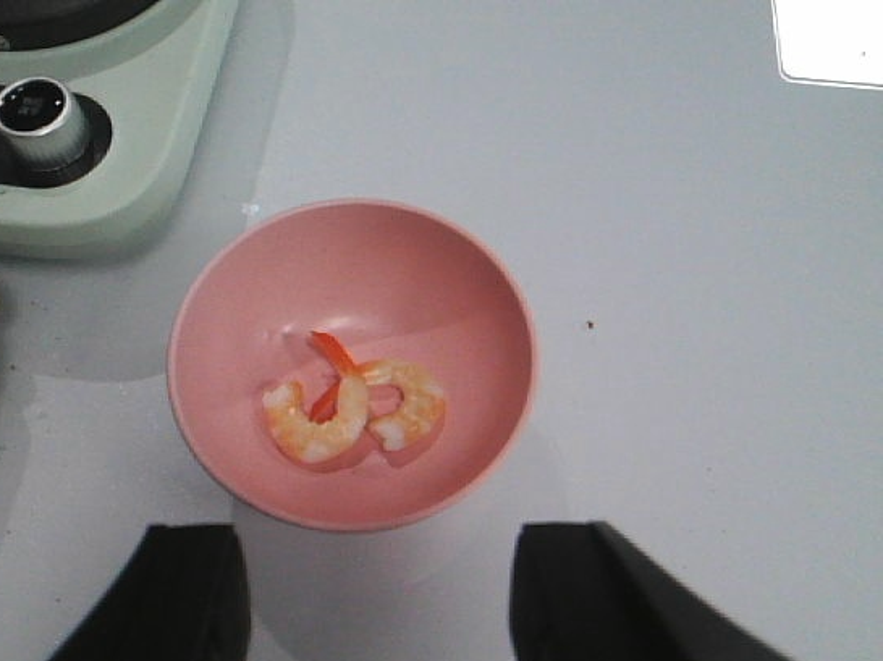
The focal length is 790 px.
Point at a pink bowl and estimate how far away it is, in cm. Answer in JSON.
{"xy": [385, 275], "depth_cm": 33.4}
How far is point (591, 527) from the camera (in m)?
0.105
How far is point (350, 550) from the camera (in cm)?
31.6
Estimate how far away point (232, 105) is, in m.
0.416
